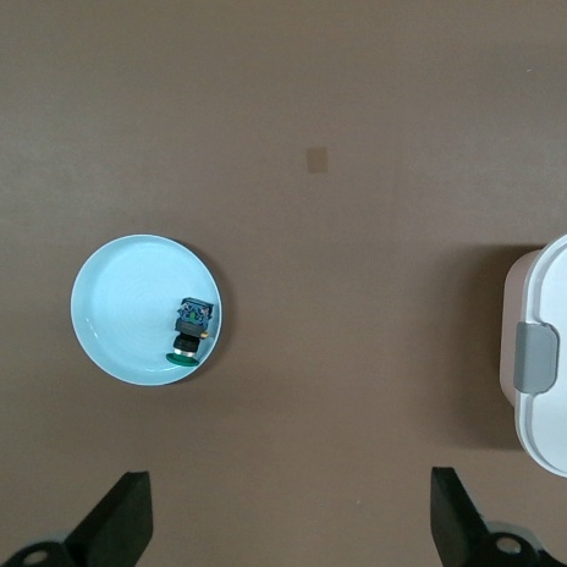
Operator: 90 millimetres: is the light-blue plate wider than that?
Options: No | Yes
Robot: Yes
